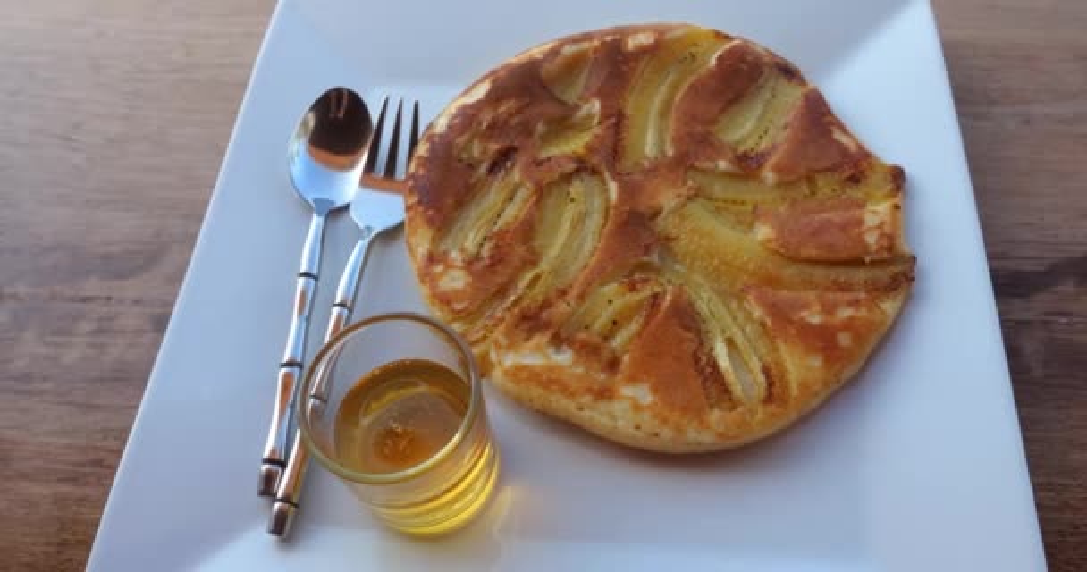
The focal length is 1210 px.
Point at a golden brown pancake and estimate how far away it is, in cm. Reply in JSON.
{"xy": [657, 236], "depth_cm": 35.7}
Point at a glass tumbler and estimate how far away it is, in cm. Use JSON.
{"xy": [428, 476], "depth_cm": 31.0}
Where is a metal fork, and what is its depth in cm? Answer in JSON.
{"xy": [369, 224], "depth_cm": 37.9}
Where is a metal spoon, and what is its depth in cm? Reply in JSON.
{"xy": [326, 192], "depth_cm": 38.5}
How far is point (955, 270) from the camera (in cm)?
35.0
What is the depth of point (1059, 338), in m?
0.360
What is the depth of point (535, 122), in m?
0.381
